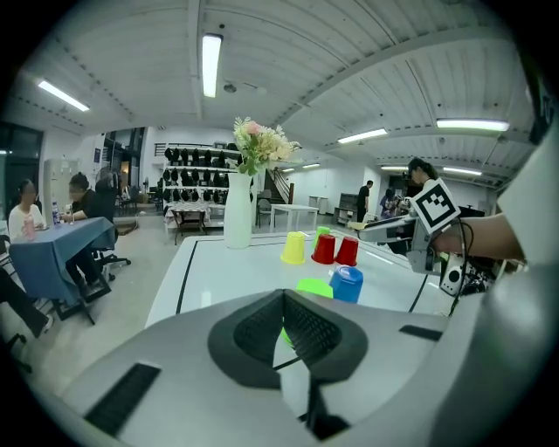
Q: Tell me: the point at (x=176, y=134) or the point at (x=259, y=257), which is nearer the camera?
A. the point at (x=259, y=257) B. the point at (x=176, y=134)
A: A.
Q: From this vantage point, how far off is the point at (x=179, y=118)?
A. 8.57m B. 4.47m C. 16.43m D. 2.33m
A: D.
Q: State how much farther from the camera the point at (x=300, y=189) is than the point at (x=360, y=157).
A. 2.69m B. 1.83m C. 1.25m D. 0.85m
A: B.
